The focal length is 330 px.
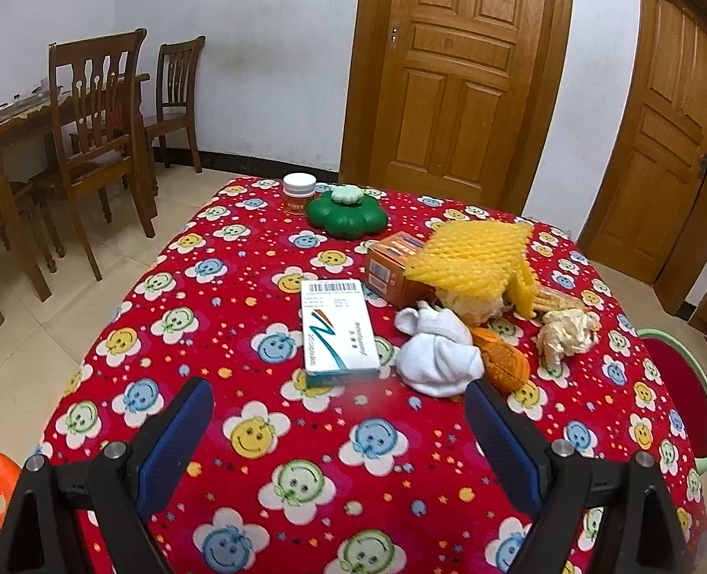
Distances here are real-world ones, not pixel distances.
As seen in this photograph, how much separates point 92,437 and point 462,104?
182.0 cm

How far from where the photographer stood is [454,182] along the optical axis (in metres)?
1.706

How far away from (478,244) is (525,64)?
5.330ft

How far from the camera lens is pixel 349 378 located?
0.208m

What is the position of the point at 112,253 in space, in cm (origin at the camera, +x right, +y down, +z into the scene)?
(-106.7, -15.2, 117.0)

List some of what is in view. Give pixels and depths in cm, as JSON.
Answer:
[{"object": "orange box", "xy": [393, 267], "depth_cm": 26.2}, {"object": "table", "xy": [249, 470], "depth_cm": 16.0}]

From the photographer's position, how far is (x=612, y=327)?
0.291 m

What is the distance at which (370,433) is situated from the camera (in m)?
0.189

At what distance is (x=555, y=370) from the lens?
0.795 ft

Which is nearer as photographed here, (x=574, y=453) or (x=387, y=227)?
(x=574, y=453)

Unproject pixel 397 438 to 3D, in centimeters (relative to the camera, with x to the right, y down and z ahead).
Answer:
(2.8, 9.3, 18.7)

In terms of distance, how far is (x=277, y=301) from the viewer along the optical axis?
27.1cm

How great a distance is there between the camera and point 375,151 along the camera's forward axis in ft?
5.802

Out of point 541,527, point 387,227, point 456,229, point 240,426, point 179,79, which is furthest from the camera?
point 179,79

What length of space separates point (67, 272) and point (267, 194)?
128.5cm

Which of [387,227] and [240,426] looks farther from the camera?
[387,227]

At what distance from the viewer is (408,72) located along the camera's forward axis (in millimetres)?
1440

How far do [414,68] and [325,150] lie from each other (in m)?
0.667
